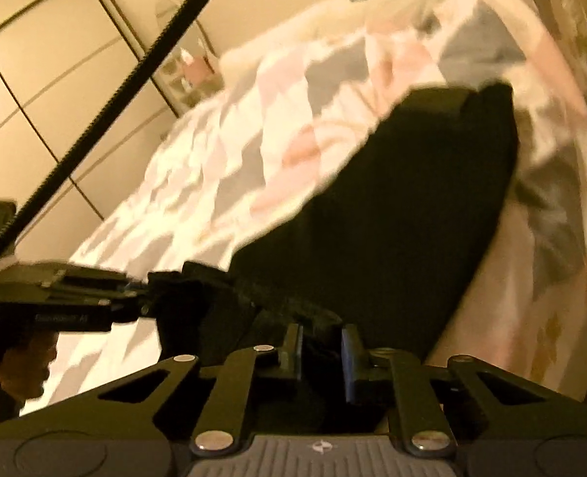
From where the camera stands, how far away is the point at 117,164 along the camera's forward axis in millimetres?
2099

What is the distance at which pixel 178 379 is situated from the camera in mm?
78

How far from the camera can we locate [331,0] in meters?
1.023

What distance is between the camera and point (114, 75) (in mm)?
2007

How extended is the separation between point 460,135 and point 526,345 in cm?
20.0

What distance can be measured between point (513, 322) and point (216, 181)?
24.80 inches

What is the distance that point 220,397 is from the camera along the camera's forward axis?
0.236 ft

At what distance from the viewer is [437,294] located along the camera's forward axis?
0.228 metres

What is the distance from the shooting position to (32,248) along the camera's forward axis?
1804 millimetres

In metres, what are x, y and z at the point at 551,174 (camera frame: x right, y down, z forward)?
(0.246, -0.065, 0.286)

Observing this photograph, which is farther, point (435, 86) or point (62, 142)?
point (62, 142)

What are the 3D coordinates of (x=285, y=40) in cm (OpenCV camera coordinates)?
(-3.9, -71.8, 119.3)

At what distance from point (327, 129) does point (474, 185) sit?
1.012ft

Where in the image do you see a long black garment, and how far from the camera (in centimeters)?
(386, 223), 28.5 centimeters

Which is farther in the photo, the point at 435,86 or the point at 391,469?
the point at 435,86

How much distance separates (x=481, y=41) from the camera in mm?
400

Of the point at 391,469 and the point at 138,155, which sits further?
the point at 138,155

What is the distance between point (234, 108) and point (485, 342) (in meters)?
0.694
